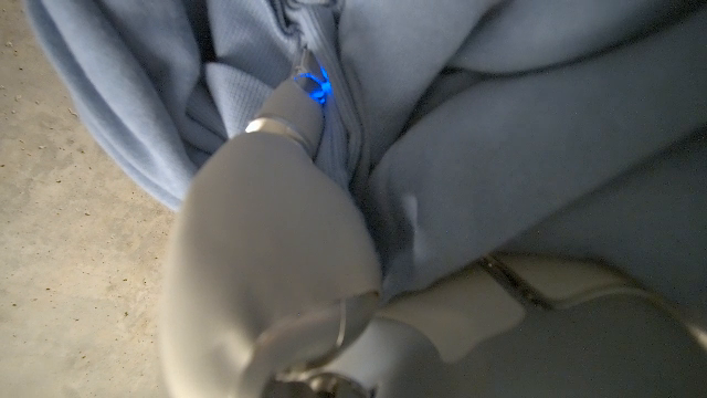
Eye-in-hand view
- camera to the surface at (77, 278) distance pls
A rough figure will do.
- 62 centimeters, roughly.
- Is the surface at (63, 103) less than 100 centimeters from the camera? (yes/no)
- yes
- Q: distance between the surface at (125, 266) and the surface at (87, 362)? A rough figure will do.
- Close to 25 centimeters.
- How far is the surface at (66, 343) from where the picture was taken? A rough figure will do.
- Approximately 63 centimeters.
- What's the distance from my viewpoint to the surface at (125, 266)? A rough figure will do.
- Close to 66 centimeters.
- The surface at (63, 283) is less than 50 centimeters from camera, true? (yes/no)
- no
